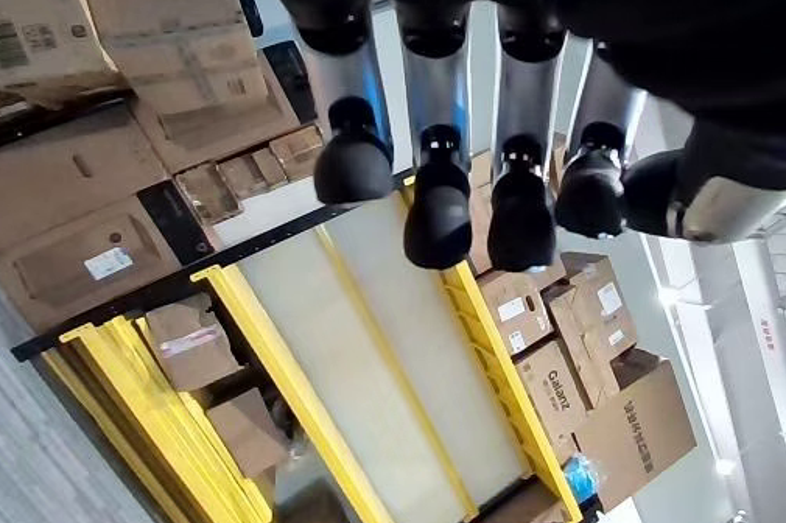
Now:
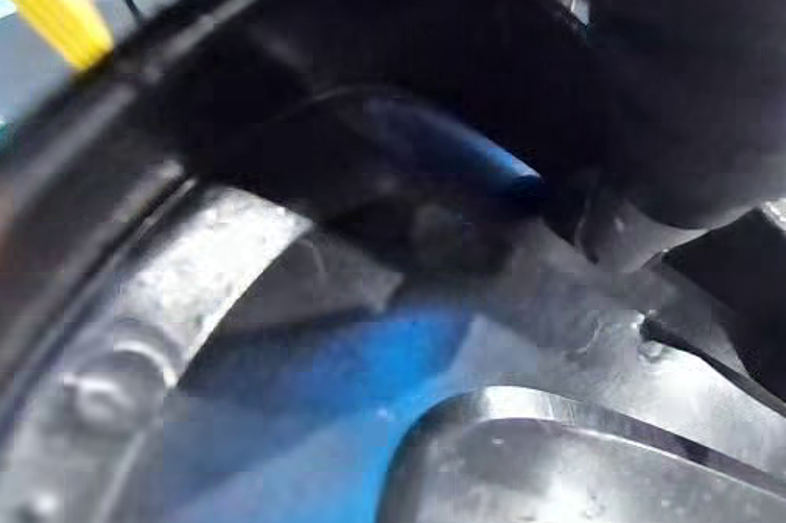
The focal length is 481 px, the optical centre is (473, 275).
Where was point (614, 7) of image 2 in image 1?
on the gripper
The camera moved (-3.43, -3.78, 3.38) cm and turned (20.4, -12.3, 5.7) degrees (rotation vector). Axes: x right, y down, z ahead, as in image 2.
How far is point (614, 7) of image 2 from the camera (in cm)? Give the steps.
In image 1: it moves with the camera, so can't triangulate
Depth by eye ≈ 7.7 cm
